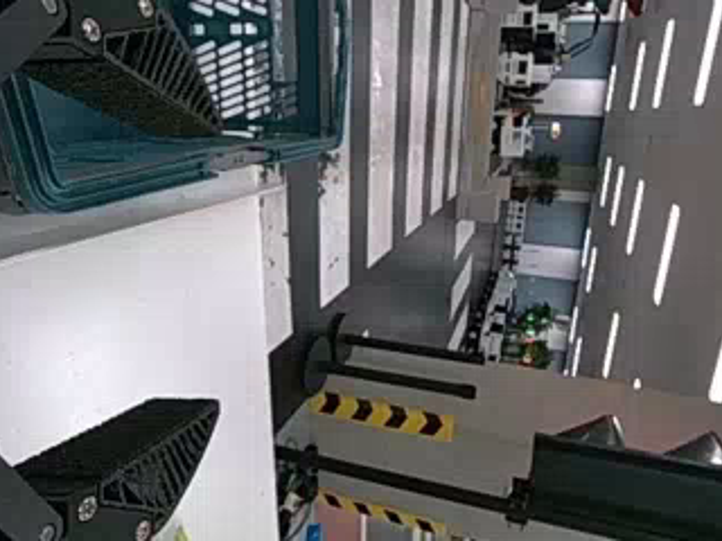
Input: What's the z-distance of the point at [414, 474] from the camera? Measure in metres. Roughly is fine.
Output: 2.6 meters
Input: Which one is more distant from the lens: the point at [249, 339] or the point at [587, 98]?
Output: the point at [587, 98]
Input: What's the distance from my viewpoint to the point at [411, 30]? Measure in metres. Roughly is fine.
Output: 3.6 meters
